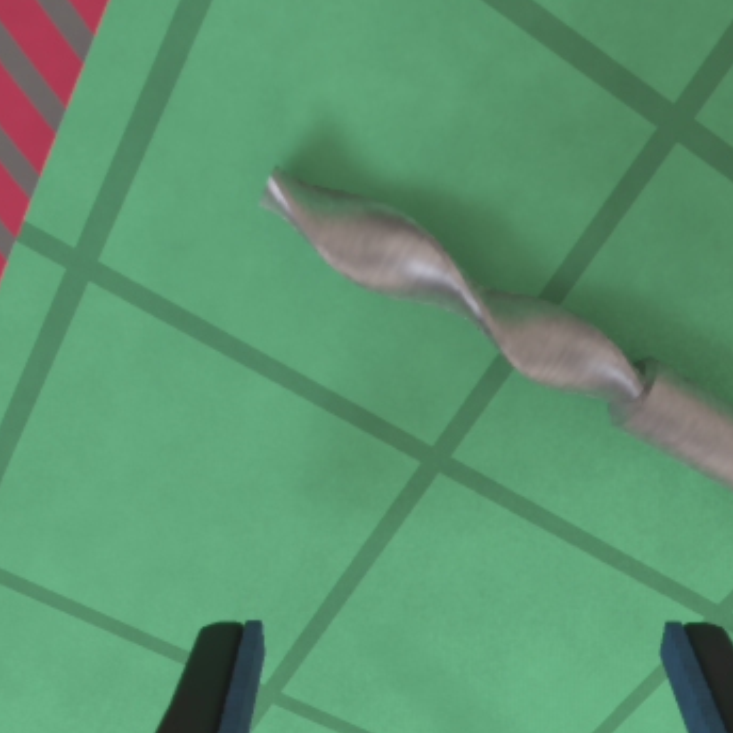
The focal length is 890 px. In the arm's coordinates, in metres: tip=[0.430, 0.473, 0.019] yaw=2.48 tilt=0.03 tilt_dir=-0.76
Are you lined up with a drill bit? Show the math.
Drill bit: pixel (587, 365)
Spot straight below the gripper: (460, 542)
Error right in the image: about 0.016 m
Error up in the image: about 0.034 m
Image right, in the arm's axes = (cos(yaw), sin(yaw)) = (cos(2.48), sin(2.48)) = (-0.789, 0.614)
Image up, in the arm's axes = (-sin(yaw), cos(yaw)) = (-0.614, -0.789)
Move = error right * image right + error up * image up = 0.016 * (-0.789, 0.614) + 0.034 * (-0.614, -0.789) = (-0.034, -0.017) m
New position = tip + move = (0.430, 0.473) + (-0.034, -0.017) = (0.396, 0.456) m
Distance to move = sqrt((-0.034)^2 + (-0.017)^2) = 0.038 m
Lined up (within 0.02 m)? 0.038 >= 0.02, so no
